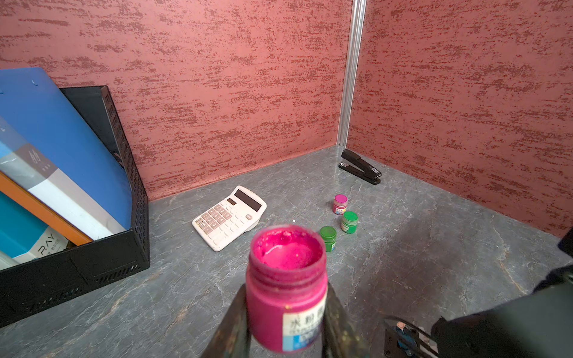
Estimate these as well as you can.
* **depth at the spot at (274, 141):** 74.7 cm
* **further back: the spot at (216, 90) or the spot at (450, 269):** the spot at (216, 90)
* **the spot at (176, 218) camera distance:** 49.6 cm
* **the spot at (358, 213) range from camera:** 51.6 cm
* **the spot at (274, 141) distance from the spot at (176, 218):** 40.2 cm
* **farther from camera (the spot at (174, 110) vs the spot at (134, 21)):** the spot at (174, 110)
